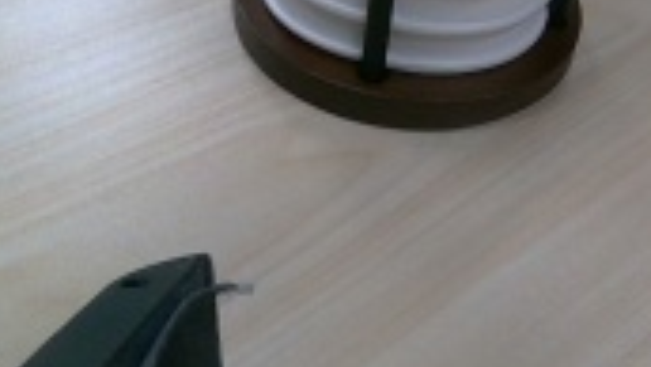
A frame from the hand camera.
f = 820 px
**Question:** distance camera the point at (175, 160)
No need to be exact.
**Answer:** 217 millimetres

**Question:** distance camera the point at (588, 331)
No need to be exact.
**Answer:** 185 millimetres

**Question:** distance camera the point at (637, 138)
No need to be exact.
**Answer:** 232 millimetres

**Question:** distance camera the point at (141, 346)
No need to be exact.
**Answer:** 80 millimetres

